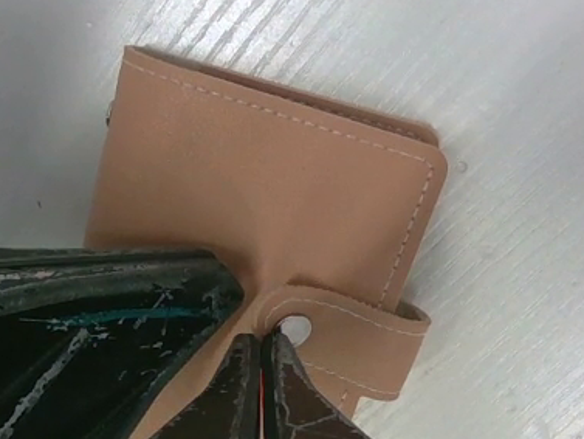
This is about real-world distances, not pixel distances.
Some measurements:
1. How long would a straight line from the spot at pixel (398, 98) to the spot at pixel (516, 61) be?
about 2.6 cm
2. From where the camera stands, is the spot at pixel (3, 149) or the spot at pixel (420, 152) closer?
the spot at pixel (420, 152)
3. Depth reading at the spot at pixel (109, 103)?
about 16.4 cm
